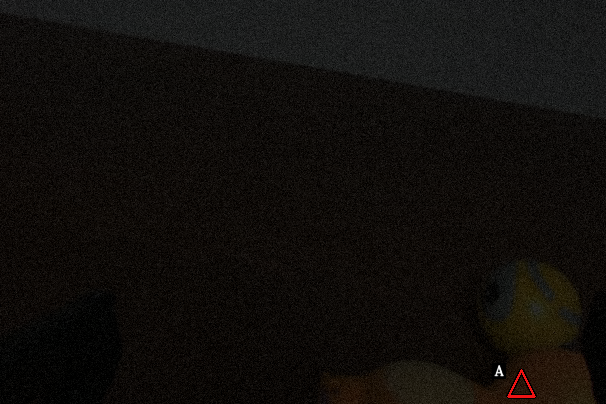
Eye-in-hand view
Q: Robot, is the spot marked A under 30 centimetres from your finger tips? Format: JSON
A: {"value": true}
